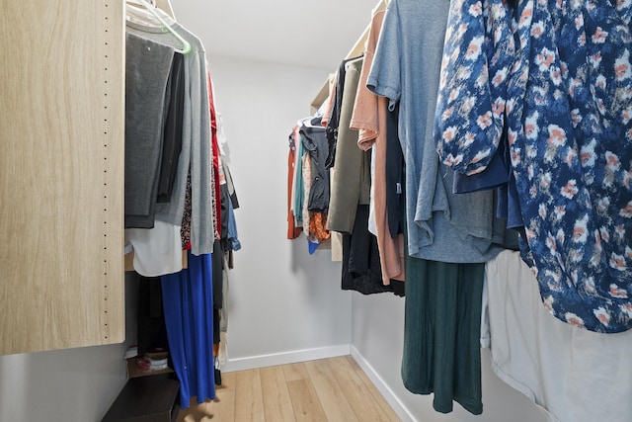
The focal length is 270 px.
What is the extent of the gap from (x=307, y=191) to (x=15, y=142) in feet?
4.13

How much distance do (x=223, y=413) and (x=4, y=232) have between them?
1.63 metres

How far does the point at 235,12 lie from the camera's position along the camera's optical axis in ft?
5.37

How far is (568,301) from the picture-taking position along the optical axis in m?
0.48

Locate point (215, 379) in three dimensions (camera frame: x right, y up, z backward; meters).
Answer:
(-0.58, -0.97, -1.59)

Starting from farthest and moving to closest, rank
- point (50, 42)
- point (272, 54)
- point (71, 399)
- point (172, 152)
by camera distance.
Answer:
point (272, 54), point (71, 399), point (172, 152), point (50, 42)

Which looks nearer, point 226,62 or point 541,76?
point 541,76

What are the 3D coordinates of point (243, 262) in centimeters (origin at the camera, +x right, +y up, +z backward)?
(-57, -41, -217)

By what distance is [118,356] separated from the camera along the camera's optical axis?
1.47m

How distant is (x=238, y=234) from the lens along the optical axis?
2.18m

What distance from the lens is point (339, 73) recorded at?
1090mm

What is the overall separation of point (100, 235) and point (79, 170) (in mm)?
142

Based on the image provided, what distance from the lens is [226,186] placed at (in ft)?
4.83

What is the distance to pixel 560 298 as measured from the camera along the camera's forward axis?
0.49 metres

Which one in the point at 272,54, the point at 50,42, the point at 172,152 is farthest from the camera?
the point at 272,54

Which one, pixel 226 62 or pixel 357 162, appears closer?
pixel 357 162

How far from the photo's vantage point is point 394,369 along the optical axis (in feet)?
5.68

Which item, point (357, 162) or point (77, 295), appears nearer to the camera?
point (77, 295)

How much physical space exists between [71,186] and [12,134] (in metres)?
0.13

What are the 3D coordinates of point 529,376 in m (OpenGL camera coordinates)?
(0.52, -0.40, -0.67)

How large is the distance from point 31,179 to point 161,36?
638mm

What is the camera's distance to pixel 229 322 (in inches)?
84.9

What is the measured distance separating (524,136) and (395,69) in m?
0.37
